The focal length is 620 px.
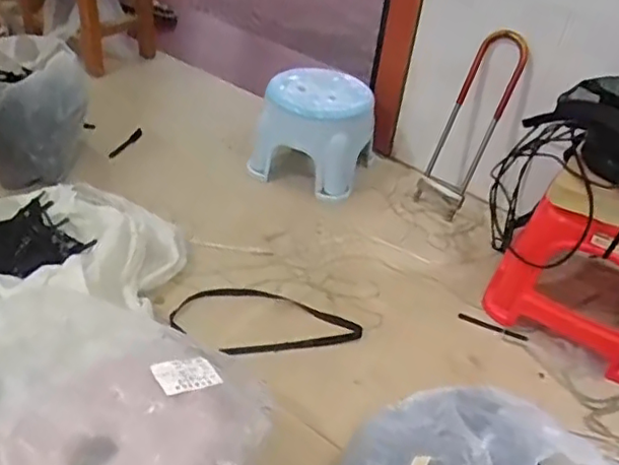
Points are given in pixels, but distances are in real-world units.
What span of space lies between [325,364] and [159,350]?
337 mm

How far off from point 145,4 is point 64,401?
1.457m

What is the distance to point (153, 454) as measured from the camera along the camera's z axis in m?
0.648

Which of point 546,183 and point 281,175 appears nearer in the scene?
point 546,183

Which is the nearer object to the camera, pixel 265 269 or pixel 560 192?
pixel 560 192

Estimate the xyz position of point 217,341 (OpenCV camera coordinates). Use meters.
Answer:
(-0.157, 0.186, 1.060)

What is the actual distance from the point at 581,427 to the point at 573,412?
28 mm

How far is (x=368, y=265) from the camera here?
48.91 inches

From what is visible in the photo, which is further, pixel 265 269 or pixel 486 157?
pixel 486 157

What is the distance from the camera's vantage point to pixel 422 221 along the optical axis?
4.598 ft

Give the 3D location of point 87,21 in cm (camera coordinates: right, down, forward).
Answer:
(-63.1, -59.9, 176.9)

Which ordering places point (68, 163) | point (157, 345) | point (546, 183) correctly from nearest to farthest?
point (157, 345) → point (546, 183) → point (68, 163)

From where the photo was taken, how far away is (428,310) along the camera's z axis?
3.742ft

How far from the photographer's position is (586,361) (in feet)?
3.543

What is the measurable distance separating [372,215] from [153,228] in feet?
1.584

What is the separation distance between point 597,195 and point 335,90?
2.045 ft

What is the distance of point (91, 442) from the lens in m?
0.644

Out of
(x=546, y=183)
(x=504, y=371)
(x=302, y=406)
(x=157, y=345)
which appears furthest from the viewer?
(x=546, y=183)

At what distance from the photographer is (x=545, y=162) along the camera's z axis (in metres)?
1.103

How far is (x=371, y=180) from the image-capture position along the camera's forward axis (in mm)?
1485

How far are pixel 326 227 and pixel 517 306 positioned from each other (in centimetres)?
41.1

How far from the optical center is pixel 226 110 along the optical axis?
160.9cm

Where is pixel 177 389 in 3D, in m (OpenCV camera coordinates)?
(-0.153, 0.181, 0.717)
